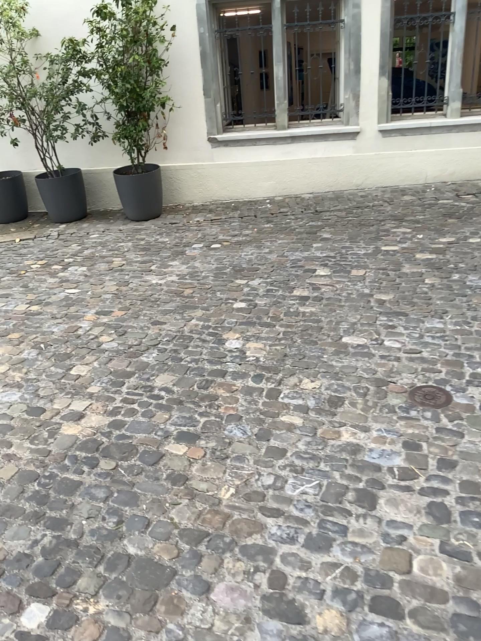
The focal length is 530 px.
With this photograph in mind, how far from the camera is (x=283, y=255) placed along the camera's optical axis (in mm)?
4449

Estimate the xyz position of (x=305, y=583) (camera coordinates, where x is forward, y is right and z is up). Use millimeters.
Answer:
(1645, 204, -834)

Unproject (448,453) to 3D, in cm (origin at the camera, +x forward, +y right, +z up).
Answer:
(209, 82, -55)

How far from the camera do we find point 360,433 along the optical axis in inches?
88.9

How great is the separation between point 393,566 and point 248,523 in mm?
504

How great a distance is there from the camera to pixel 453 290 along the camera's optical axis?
347 centimetres

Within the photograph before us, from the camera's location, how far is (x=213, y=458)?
7.31 feet

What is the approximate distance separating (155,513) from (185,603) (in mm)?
409

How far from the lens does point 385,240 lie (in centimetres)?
455

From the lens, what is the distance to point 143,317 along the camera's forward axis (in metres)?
3.60

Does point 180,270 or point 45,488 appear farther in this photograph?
point 180,270

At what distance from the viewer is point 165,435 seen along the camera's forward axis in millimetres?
2398

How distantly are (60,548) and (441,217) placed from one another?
14.2ft

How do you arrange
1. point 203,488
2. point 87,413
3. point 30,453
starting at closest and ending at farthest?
1. point 203,488
2. point 30,453
3. point 87,413

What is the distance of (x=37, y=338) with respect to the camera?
349 cm

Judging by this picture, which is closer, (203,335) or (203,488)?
(203,488)

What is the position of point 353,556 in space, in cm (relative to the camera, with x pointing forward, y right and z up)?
(172, 37, -78)

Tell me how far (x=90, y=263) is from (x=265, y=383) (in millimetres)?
2764

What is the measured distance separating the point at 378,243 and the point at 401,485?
114 inches

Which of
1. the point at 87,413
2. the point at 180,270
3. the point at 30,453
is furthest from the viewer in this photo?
the point at 180,270

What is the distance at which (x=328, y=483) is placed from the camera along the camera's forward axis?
6.62ft

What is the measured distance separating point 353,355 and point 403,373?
30cm

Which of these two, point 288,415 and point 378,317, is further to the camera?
point 378,317
